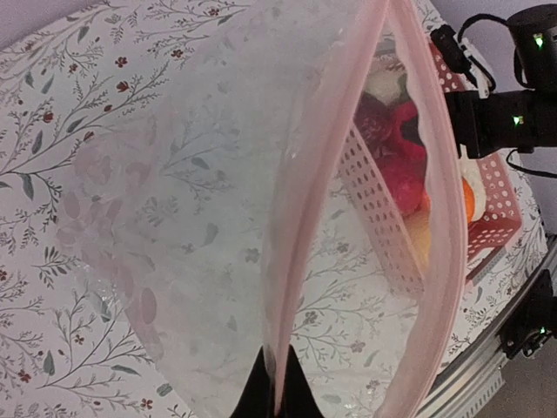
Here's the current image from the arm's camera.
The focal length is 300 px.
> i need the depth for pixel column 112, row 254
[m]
About 0.28 m.
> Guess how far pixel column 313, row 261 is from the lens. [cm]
Somewhere near 32 cm.
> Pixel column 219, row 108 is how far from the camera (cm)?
33 cm.
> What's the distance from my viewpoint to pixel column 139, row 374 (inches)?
It's roughly 10 in from the lens.
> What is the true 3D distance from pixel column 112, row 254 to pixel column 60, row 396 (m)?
My estimate is 0.20 m.
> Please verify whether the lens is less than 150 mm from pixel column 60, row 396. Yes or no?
No.
